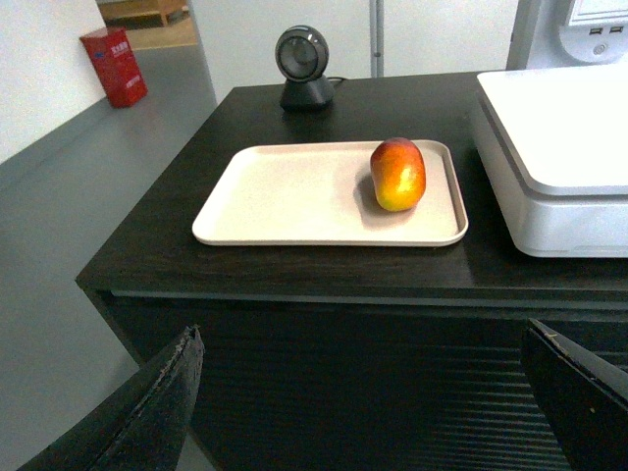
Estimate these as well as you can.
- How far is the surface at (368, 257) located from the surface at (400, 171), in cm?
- 10.0 cm
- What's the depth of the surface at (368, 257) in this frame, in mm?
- 399 mm
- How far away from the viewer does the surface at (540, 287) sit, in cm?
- 34.4 cm
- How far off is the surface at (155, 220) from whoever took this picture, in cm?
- 49.2 cm
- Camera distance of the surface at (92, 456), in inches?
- 2.5 in
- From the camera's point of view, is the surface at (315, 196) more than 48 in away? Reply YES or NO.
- NO
